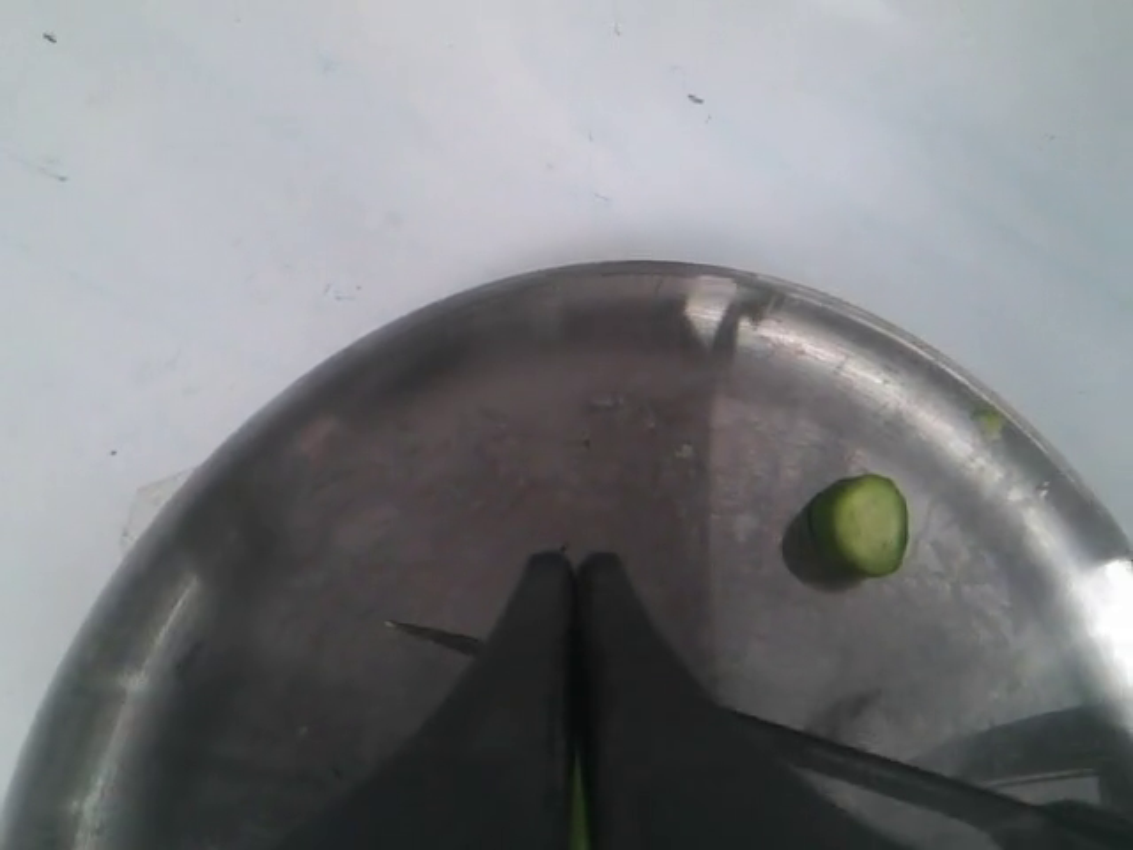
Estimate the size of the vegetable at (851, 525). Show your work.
Actual size ~ 2.3 cm
Opposite edges: (808, 525), (907, 525)
Size in pixels = 907 - 808 = 99 px
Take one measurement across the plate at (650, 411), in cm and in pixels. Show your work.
Actual size ~ 23.7 cm
Opposite edges: (119, 570), (1116, 524)
Size in pixels = sqrt((1116 - 119)**2 + (570 - 524)**2) = 998 px
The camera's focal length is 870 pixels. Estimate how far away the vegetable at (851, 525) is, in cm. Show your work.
Depth = focal length * actual size / size in pixels = 870 * 2.3 / 99 = 20.2 cm
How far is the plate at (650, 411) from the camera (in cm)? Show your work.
Depth = focal length * actual size / size in pixels = 870 * 23.7 / 998 = 20.7 cm
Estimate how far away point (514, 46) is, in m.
0.253
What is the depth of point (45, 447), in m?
0.183
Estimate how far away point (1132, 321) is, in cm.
27.5
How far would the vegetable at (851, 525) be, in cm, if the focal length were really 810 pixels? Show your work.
Depth = focal length * actual size / size in pixels = 810 * 2.3 / 99 = 18.8 cm
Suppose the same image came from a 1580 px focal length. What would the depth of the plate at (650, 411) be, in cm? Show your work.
Depth = focal length * actual size / size in pixels = 1580 * 23.7 / 998 = 37.5 cm
